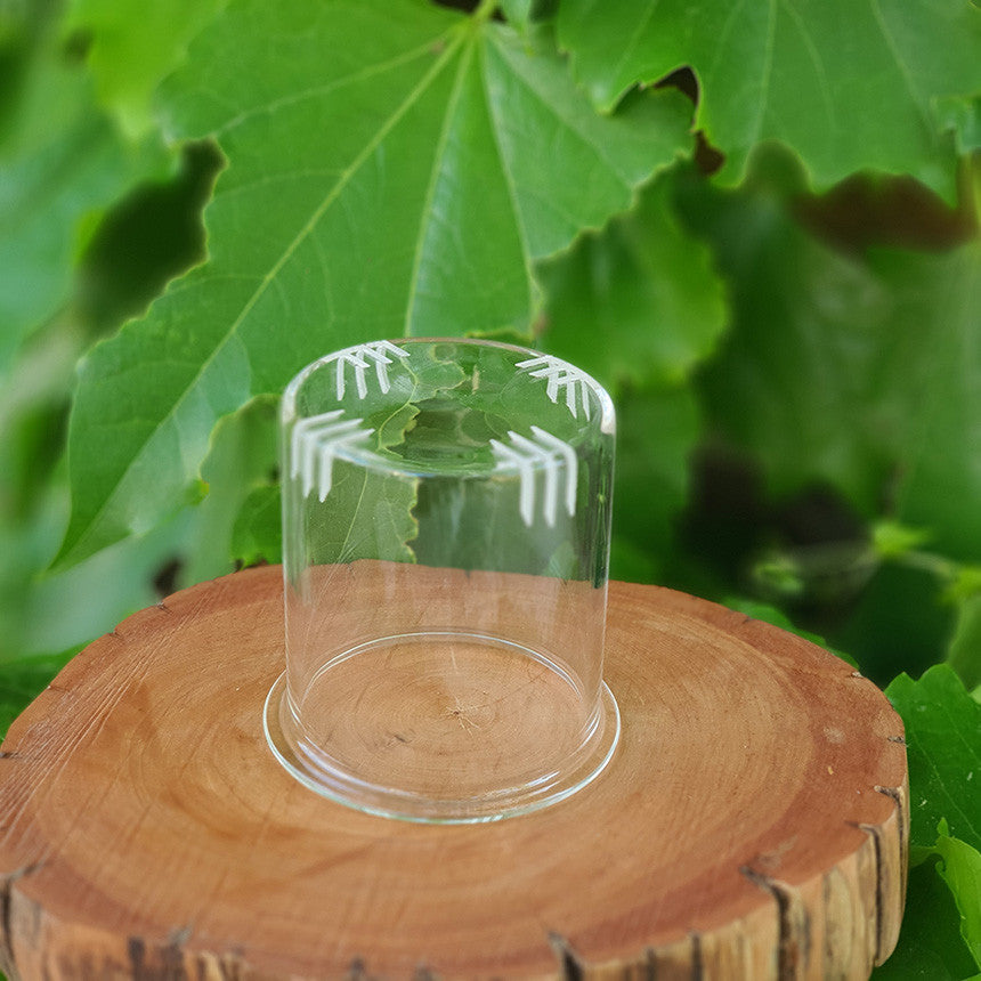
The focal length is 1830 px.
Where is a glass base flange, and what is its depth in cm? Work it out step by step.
Location: (442, 731)
Edge pixels: (264, 724), (616, 735)
Span in pixels = sqrt((616 - 264)^2 + (735 - 724)^2) = 352 px
Actual span: about 7.0 cm
Distance from the camera = focal length * actual span / span in pixels = 1830 * 7.0 / 352 = 36.4 cm
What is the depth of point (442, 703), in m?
0.375
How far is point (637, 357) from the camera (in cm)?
56.8
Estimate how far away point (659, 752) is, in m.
0.357
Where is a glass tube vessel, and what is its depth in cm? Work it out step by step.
Location: (446, 578)
Edge pixels: (443, 818), (446, 342)
Span in pixels = sqrt((446 - 443)^2 + (818 - 342)^2) = 476 px
Actual span: about 9.8 cm
Distance from the camera = focal length * actual span / span in pixels = 1830 * 9.8 / 476 = 37.7 cm
